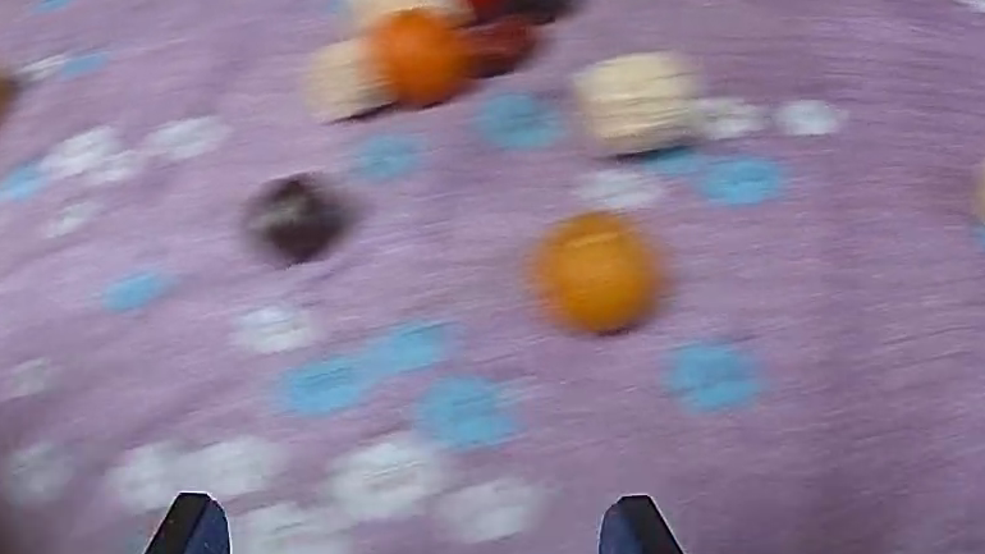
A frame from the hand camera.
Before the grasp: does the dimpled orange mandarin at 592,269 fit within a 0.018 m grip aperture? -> No.
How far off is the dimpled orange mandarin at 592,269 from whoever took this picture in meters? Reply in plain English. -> Roughly 0.190 m.
